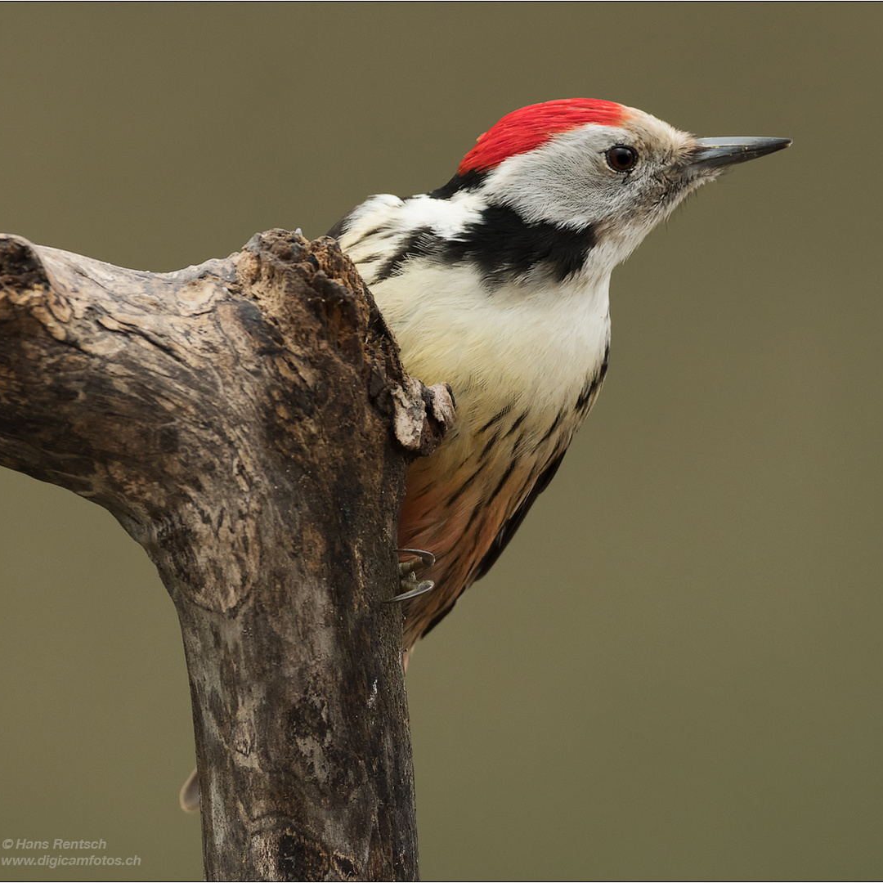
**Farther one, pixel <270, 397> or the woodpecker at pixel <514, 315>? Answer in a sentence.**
Of pixel <270, 397> and the woodpecker at pixel <514, 315>, the one with the larger depth is the woodpecker at pixel <514, 315>.

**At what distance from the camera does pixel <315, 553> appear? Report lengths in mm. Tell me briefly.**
The distance from the camera to pixel <315, 553> is 250 millimeters.

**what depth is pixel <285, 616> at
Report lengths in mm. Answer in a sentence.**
From where the picture was taken, pixel <285, 616> is about 249 millimeters away.

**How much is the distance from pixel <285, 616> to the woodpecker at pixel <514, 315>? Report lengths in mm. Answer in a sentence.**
The distance of pixel <285, 616> from the woodpecker at pixel <514, 315> is about 75 millimeters.

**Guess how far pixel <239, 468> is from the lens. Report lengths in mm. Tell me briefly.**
The camera is separated from pixel <239, 468> by 244 millimeters.

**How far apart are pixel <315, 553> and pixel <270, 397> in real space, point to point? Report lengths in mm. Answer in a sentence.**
Measured point to point, pixel <315, 553> and pixel <270, 397> are 27 millimeters apart.

